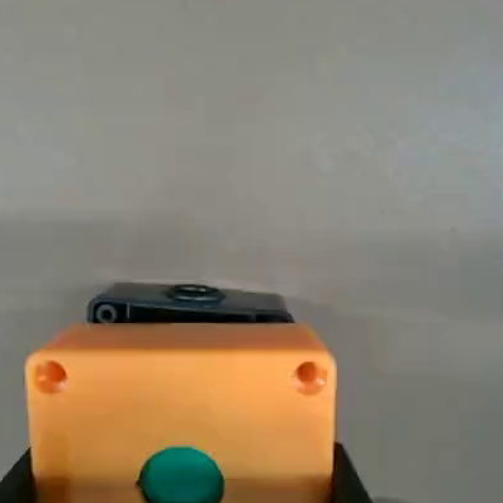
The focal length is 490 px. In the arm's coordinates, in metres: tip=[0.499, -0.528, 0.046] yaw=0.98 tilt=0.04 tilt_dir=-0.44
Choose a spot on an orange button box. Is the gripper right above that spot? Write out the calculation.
Orange button box: pixel (180, 454)
Where the gripper would land: (191, 454)
Error right in the image: about -0.001 m
Error up in the image: about 0.015 m
Image right, in the arm's axes = (cos(yaw), sin(yaw)) = (cos(0.98), sin(0.98)) = (0.557, 0.830)
Image up, in the arm's axes = (-sin(yaw), cos(yaw)) = (-0.830, 0.557)
Move = error right * image right + error up * image up = -0.001 * (0.557, 0.830) + 0.015 * (-0.830, 0.557) = (-0.013, 0.008) m
New position = tip + move = (0.499, -0.528) + (-0.013, 0.008) = (0.486, -0.520) m
Distance to move = sqrt((-0.013)^2 + 0.008^2) = 0.015 m
Lined up (within 0.02 m)? 0.015 < 0.02, so yes
